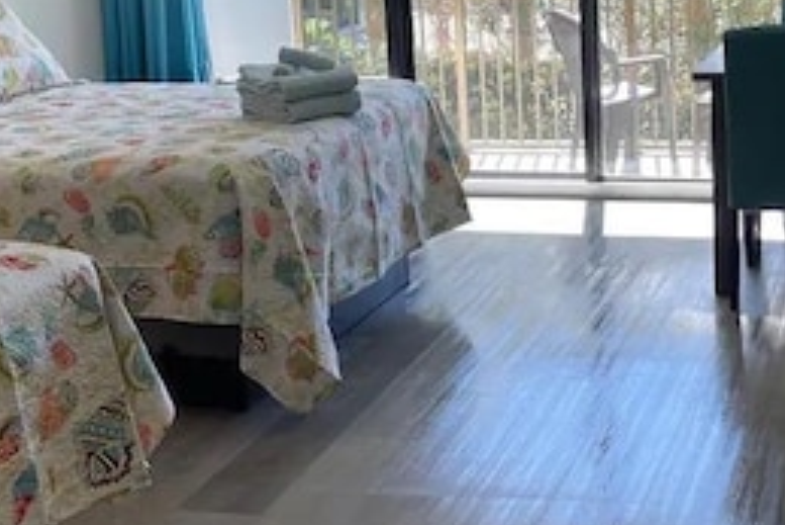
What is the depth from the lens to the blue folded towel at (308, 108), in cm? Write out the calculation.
Opposite edges: (241, 111), (361, 104)
True size across the line of sight ≈ 36.3 cm
Size in pixels = √((361 − 241)² + (111 − 104)²) = 120 px
Focal length ≈ 1410 px
Distance = focal length × true size / size in pixels = 1410 × 36.3 / 120 = 426.5 cm
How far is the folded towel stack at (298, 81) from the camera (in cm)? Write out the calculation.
Opposite edges: (237, 93), (357, 75)
True size across the line of sight ≈ 37.0 cm
Size in pixels = √((357 − 237)² + (93 − 75)²) = 121 px
Distance = focal length × true size / size in pixels = 1410 × 37.0 / 121 = 431.2 cm
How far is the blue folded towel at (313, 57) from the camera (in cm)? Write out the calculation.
Opposite edges: (277, 56), (340, 64)
True size across the line of sight ≈ 19.9 cm
Size in pixels = √((340 − 277)² + (64 − 56)²) = 64 px
Distance = focal length × true size / size in pixels = 1410 × 19.9 / 64 = 438.4 cm
